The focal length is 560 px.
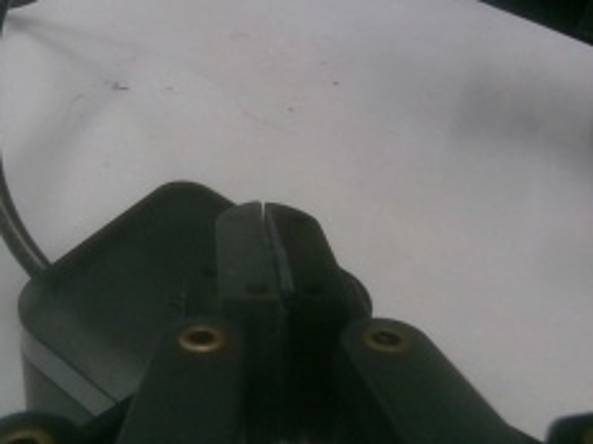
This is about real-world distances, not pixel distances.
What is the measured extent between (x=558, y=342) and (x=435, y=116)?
14.7cm

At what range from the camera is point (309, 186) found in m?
0.250

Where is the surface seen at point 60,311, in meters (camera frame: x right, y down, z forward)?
(-0.045, 0.017, 0.101)

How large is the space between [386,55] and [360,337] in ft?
1.063

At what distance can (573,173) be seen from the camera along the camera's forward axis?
329 mm

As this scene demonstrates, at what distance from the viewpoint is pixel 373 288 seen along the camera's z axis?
0.713ft

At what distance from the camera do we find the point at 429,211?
0.264 meters

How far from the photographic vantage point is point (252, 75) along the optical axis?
11.94 inches

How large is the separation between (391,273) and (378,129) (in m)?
0.102

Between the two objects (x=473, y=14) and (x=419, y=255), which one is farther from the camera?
(x=473, y=14)

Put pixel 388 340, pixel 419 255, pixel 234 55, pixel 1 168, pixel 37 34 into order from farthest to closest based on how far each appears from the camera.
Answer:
pixel 234 55 → pixel 37 34 → pixel 419 255 → pixel 1 168 → pixel 388 340

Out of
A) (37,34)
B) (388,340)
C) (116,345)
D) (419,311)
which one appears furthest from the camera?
(37,34)

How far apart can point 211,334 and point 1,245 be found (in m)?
0.136

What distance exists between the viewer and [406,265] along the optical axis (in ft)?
0.764

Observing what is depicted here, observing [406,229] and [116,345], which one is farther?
[406,229]

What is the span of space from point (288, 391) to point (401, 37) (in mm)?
358

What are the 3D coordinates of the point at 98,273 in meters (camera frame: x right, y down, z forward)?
(-0.041, 0.011, 0.110)

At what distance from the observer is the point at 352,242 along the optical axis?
23.3 centimetres

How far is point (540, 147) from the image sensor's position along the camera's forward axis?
1.111ft

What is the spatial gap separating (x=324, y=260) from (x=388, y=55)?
30.9cm

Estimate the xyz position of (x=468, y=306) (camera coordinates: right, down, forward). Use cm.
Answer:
(6.5, 3.3, 22.7)

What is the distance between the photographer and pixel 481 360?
0.210 metres
